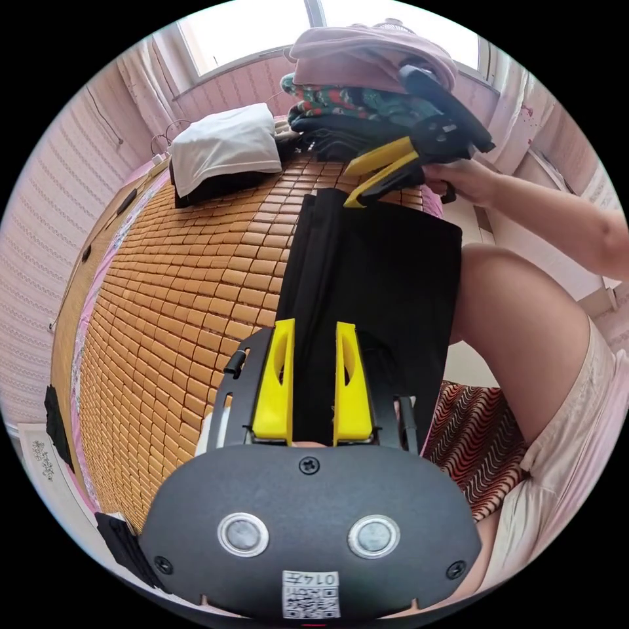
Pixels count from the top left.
> Please compare pixel <367, 412> and pixel <472, 282> and say which is nearer to the camera.
Pixel <367, 412>.
> Please compare pixel <438, 428> and pixel <187, 367> and say which is nearer to the camera.
Pixel <187, 367>.
> Please compare pixel <250, 371> and pixel <165, 422> and say which is nearer to the camera.
Pixel <250, 371>.
> So how far away from us is pixel <429, 283> in this picture?
Approx. 21.5cm.
> need distance pixel <429, 283> to pixel <472, 282>
Approx. 7.2cm.
